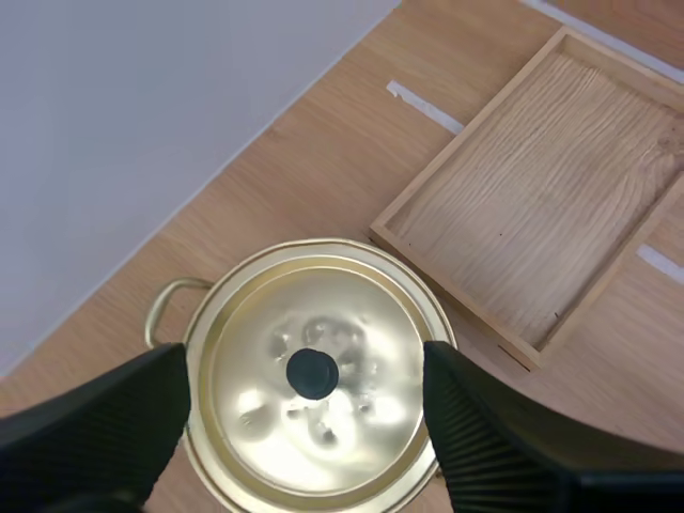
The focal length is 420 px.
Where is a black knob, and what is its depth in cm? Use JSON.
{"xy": [312, 372], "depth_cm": 22.0}
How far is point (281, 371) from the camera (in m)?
0.244
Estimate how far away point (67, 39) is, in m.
0.214
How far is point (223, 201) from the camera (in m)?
0.370
